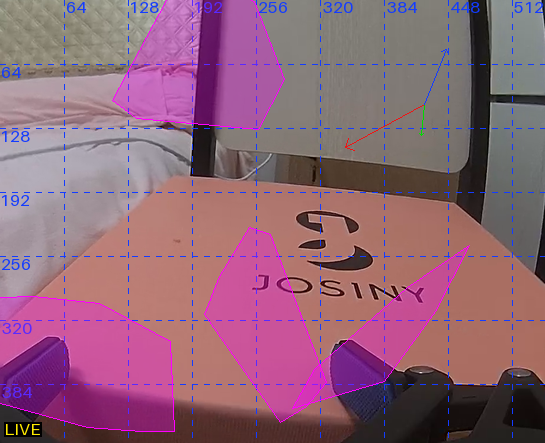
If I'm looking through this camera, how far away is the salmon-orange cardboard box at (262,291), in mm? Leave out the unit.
194
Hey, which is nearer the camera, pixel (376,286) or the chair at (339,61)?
pixel (376,286)
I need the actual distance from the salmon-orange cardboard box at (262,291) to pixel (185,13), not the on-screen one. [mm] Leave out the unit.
1164
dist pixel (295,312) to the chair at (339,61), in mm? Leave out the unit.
366
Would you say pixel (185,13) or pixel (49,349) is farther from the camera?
pixel (185,13)
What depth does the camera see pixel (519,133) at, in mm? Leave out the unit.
1155
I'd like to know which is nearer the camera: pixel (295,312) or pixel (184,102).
pixel (295,312)
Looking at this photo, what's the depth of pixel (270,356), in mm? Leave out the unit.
148
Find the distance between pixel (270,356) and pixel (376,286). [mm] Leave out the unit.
82
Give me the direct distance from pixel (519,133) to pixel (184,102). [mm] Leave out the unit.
959
